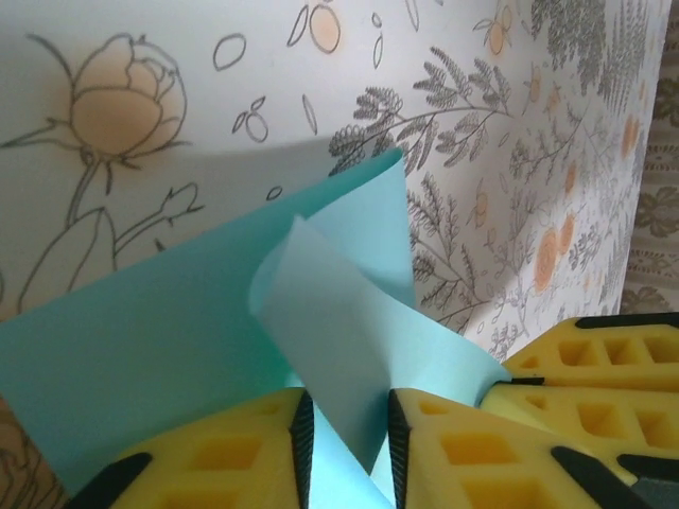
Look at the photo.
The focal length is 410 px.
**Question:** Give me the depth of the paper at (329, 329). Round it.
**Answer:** 8 centimeters

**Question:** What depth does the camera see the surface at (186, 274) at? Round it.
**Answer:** 7 centimeters

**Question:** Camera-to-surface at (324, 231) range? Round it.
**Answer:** 9 centimeters

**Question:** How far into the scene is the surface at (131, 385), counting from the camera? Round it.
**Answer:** 7 centimeters

